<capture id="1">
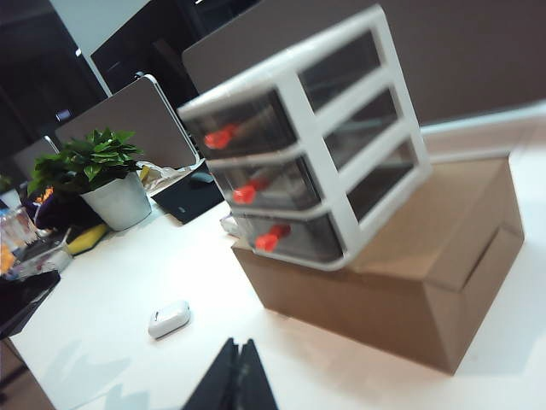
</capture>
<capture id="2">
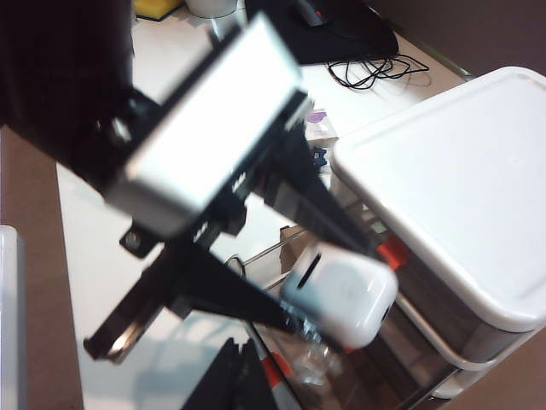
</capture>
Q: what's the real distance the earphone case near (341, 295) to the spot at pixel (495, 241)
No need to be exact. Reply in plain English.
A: My estimate is 3 inches.
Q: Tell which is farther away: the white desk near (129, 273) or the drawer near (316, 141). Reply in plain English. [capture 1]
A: The white desk is further away.
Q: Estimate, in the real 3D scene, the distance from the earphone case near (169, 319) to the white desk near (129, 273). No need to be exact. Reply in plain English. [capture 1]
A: Looks like 12 inches.
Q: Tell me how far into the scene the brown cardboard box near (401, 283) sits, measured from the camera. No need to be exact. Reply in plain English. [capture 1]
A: Looks like 11 inches.
